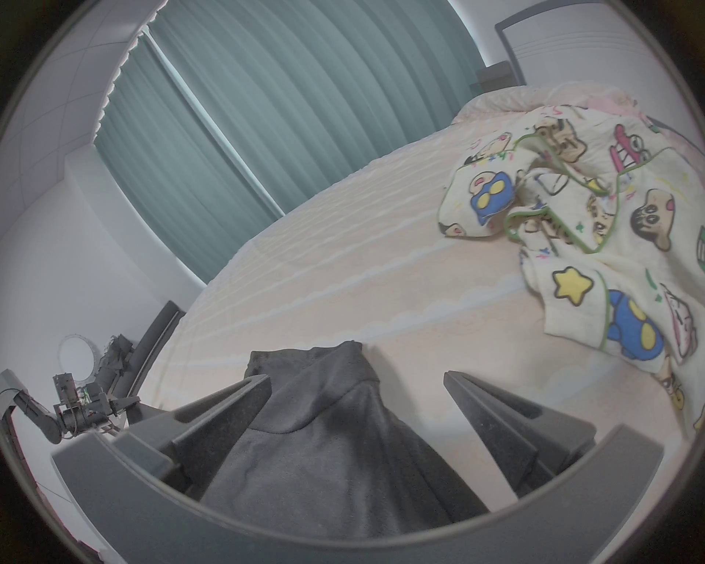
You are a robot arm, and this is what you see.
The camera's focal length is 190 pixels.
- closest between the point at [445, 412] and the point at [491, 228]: the point at [445, 412]
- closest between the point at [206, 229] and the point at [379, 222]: the point at [379, 222]
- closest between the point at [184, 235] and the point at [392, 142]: the point at [392, 142]
